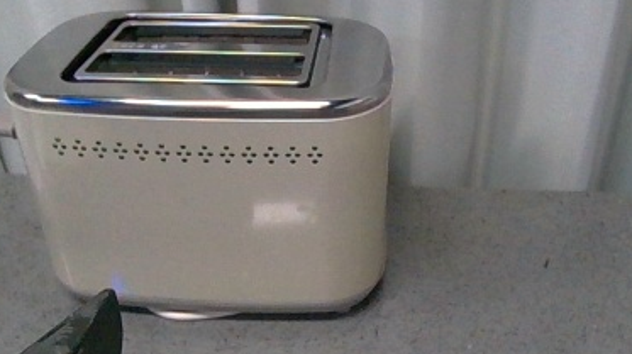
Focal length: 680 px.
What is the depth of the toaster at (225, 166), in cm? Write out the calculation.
True span ≈ 23.3 cm
Edges: (26, 162), (386, 170)
Apparent span = √((386 - 26)² + (170 - 162)²) = 360 px
Depth = focal length × true span / apparent span = 680 × 23.3 / 360 = 44.0 cm
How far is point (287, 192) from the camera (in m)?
0.423
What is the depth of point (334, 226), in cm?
44.1
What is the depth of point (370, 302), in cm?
50.6
